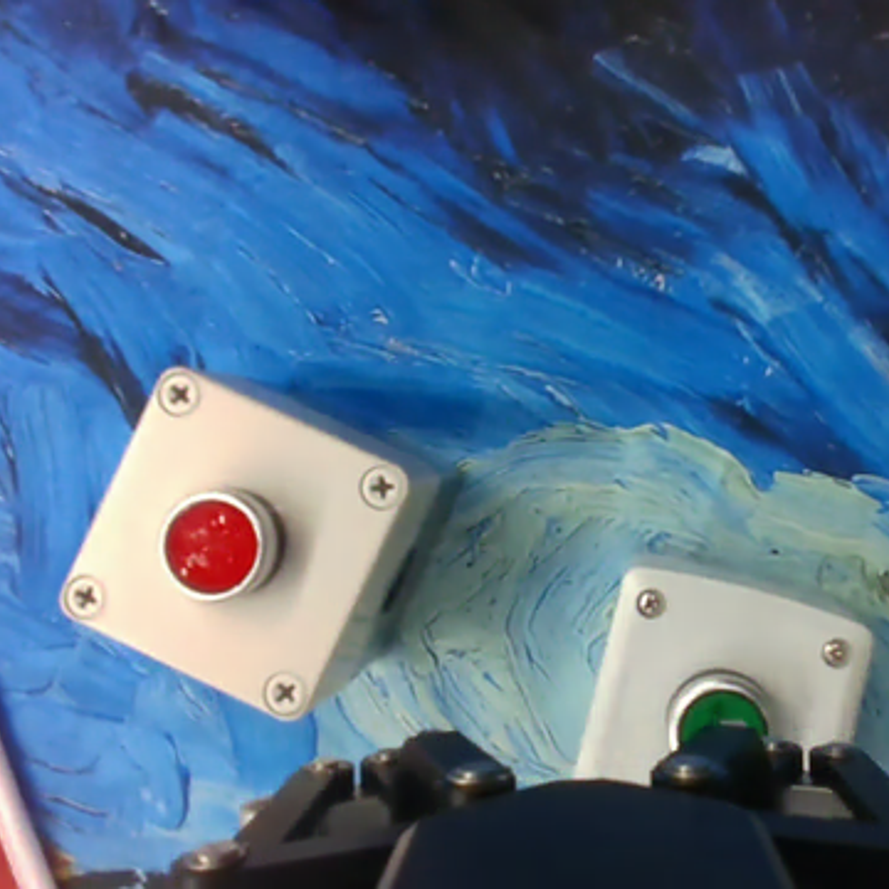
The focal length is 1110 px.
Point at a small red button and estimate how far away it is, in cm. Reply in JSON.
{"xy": [213, 534], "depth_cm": 28.6}
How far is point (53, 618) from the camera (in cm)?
38.3
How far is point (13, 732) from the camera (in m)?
0.38
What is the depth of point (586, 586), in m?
0.38
